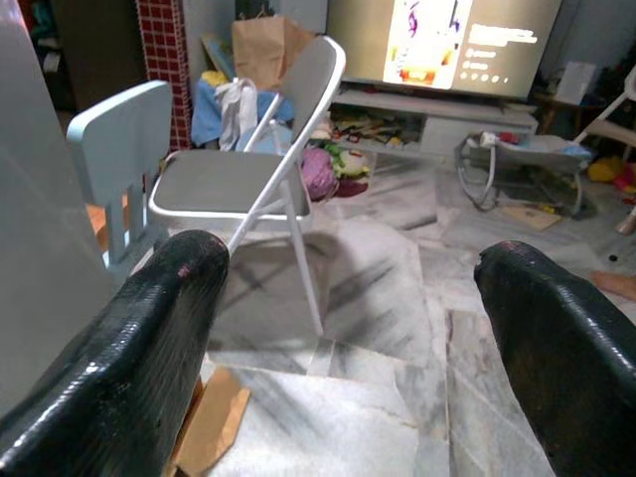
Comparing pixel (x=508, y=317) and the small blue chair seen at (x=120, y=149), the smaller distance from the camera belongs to pixel (x=508, y=317).
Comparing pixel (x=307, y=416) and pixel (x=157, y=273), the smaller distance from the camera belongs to pixel (x=157, y=273).
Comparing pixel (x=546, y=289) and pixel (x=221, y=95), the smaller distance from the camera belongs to pixel (x=546, y=289).
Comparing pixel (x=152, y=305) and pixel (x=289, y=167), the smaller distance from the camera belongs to pixel (x=152, y=305).
